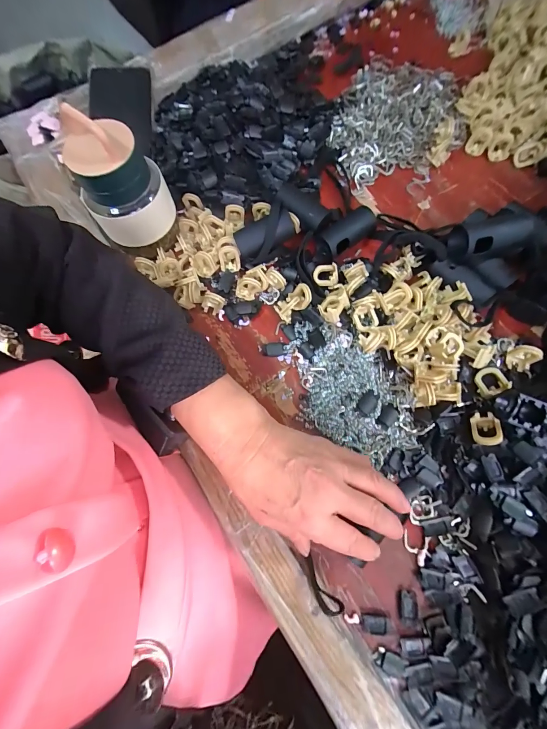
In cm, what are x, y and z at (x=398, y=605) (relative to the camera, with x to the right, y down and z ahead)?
(9.9, 19.2, 25.2)

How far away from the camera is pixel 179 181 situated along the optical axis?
0.367 m

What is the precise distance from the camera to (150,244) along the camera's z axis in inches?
12.92

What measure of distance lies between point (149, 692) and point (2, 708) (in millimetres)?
84

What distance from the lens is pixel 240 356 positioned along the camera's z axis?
32.2 cm

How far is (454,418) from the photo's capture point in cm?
28.2

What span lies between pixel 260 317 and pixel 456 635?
1.008 feet

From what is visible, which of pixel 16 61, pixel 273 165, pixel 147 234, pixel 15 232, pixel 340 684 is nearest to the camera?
pixel 15 232

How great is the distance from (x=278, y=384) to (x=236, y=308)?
0.297 feet

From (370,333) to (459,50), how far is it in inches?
16.40

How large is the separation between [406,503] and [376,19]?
61.1 centimetres

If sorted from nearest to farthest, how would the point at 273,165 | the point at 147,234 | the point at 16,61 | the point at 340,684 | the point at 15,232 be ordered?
the point at 15,232, the point at 340,684, the point at 147,234, the point at 273,165, the point at 16,61

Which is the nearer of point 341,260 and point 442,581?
point 442,581

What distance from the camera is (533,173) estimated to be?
0.359 meters

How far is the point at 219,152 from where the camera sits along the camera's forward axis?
0.358 metres

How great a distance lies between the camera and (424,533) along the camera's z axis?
264 mm

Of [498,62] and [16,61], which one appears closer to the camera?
[498,62]

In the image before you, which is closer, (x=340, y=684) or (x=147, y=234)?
(x=340, y=684)

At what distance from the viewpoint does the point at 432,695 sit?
232 millimetres

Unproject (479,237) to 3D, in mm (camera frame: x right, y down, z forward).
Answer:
(180, -110, 277)

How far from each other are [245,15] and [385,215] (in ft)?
1.051

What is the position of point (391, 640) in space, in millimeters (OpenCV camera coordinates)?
(91, 213, 245)

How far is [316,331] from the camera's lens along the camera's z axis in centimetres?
31.3
